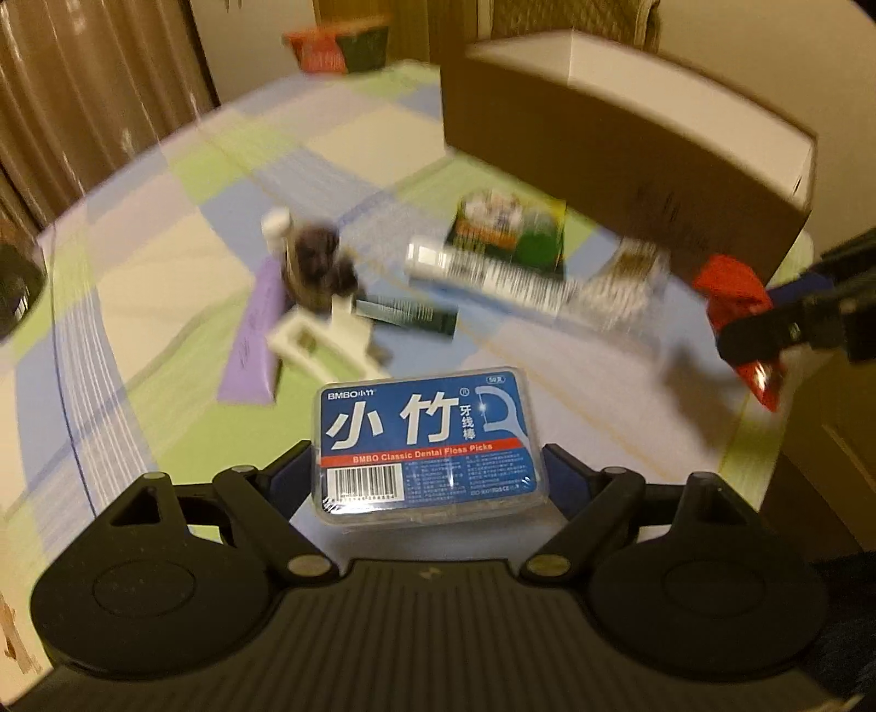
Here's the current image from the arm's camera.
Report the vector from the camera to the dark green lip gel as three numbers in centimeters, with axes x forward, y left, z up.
(26.9, 1.4, 2.3)
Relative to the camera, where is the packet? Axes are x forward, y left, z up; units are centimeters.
(13.5, -12.6, 2.6)
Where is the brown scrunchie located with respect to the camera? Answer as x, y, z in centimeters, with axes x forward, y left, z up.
(25.7, 7.4, 5.7)
